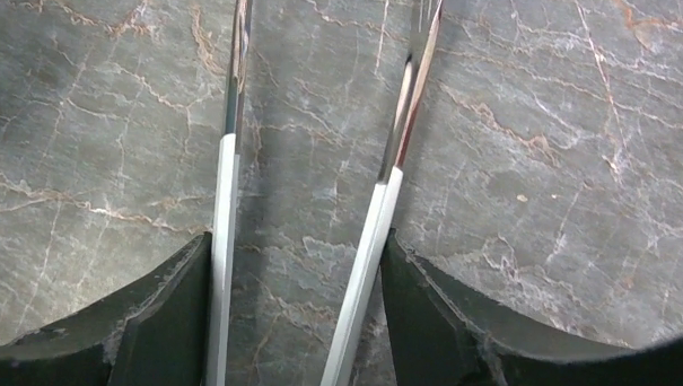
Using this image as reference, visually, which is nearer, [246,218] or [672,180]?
[246,218]

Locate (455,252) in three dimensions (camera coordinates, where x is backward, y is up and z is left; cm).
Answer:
(-16.5, -2.0, -3.7)

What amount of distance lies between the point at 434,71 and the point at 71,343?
15.2cm

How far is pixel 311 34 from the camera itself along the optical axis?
0.589ft

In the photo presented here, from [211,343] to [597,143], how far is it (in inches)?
5.97

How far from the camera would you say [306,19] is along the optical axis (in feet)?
0.593

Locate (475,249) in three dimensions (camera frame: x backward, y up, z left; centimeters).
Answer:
(-16.7, -1.9, -4.4)

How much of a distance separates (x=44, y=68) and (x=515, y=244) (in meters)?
0.172

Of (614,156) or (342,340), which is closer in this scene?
(342,340)

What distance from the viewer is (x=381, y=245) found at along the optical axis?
0.523 feet

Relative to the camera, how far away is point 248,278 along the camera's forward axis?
15.3 cm

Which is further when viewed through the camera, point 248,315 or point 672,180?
point 672,180

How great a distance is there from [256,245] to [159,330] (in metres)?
0.070

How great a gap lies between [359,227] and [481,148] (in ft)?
0.175

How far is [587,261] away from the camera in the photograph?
172 mm

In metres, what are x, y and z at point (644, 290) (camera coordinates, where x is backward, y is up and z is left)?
(-0.172, -0.033, -0.101)

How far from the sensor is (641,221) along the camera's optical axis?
0.179m

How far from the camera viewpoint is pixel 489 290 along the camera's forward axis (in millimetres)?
164

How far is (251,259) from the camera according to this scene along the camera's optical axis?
0.154 meters

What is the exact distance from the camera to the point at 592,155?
0.600 feet

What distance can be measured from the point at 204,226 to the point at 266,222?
0.79 inches
